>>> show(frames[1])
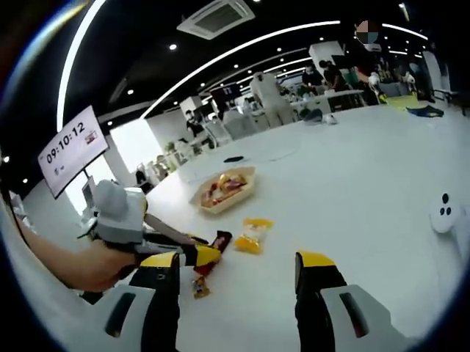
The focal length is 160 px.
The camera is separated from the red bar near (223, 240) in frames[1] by 0.3 metres.
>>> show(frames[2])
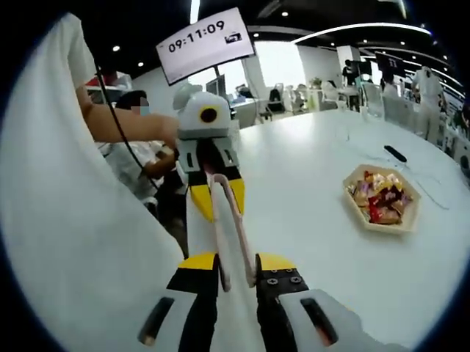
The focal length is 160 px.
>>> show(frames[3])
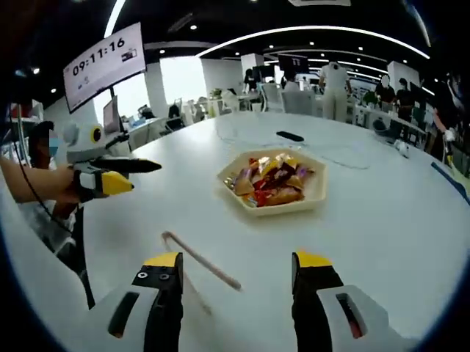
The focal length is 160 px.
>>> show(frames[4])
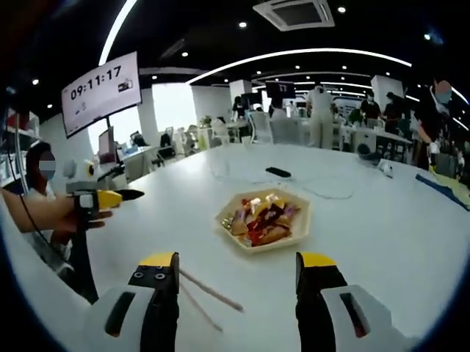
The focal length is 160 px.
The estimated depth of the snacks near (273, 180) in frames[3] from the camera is 0.3 metres.
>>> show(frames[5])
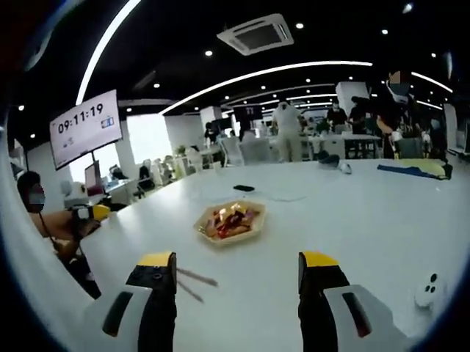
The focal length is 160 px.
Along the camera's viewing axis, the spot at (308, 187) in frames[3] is 0.3 metres out.
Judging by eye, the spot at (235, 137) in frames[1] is 2.0 metres from the camera.
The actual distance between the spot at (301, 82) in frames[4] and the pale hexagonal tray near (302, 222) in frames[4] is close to 6.2 metres.
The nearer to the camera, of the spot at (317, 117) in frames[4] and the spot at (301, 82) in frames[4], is the spot at (317, 117) in frames[4].
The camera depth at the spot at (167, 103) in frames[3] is 4.0 metres.
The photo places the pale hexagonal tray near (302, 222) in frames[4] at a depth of 0.3 metres.
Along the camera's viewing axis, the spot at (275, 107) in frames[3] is 2.1 metres out.
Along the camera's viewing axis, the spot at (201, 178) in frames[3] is 0.4 metres out.
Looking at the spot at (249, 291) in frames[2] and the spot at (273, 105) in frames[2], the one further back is the spot at (273, 105) in frames[2].
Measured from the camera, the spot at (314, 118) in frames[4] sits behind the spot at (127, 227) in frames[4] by 1.6 metres.
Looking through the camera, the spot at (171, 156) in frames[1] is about 3.9 metres away.
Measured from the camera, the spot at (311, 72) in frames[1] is 2.8 metres away.
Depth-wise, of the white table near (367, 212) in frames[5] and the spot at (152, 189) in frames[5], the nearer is the white table near (367, 212) in frames[5].
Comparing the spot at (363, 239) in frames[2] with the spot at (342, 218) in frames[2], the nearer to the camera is the spot at (363, 239) in frames[2].
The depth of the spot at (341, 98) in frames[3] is 1.5 metres.
